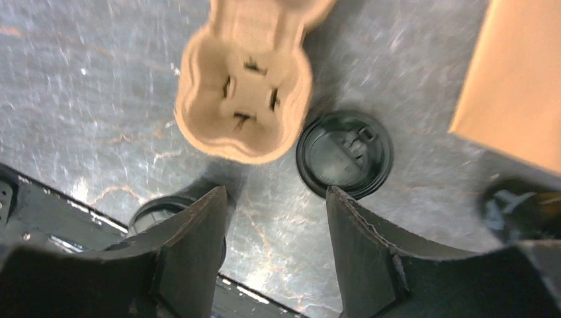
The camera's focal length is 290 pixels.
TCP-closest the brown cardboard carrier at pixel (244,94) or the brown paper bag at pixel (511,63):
The brown cardboard carrier.
